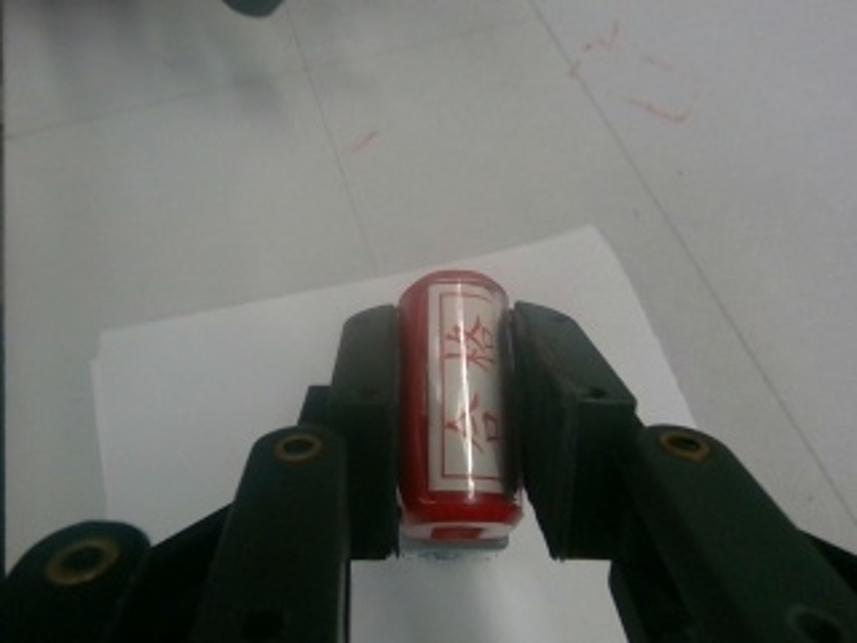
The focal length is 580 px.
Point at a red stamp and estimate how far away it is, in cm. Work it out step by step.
Location: (459, 403)
Endpoints: (460, 271), (460, 545)
Apparent size = 545 - 271 = 274 px
Actual size ~ 4.6 cm
Depth = focal length * actual size / apparent size = 580 * 4.6 / 274 = 9.7 cm
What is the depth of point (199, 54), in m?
0.214
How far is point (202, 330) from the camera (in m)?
0.163
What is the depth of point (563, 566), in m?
0.135
